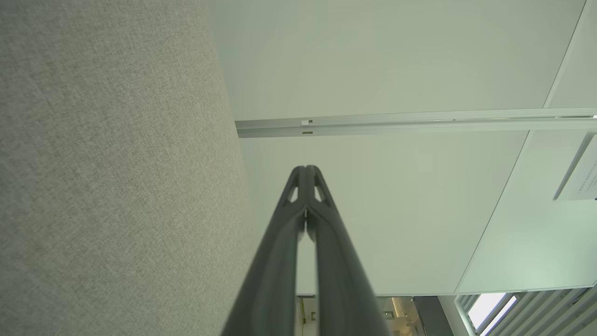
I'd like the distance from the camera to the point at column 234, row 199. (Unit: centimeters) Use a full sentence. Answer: The camera is separated from the point at column 234, row 199 by 37.5 centimeters.
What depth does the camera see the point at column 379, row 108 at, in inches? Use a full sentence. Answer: The point at column 379, row 108 has a depth from the camera of 26.1 inches.
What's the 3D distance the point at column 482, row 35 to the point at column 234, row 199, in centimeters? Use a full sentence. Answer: The 3D distance between the point at column 482, row 35 and the point at column 234, row 199 comes to 67.4 centimeters.
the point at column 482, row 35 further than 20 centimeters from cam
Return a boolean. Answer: True
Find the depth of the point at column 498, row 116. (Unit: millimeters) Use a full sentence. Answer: Looking through the camera, the point at column 498, row 116 is about 643 millimeters away.
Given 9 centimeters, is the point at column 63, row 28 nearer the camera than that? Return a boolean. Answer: False
